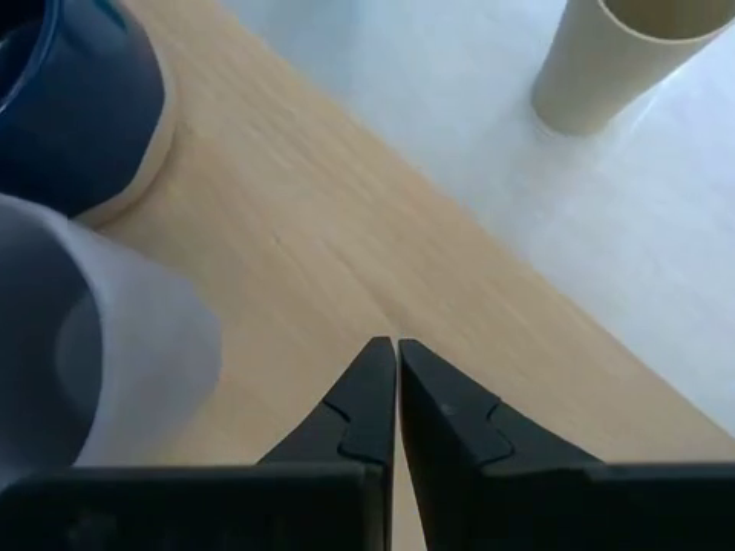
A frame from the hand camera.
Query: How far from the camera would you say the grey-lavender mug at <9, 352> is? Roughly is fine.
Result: approximately 17 cm
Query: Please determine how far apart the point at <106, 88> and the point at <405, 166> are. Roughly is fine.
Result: approximately 11 cm
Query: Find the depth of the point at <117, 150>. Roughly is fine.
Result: approximately 19 cm
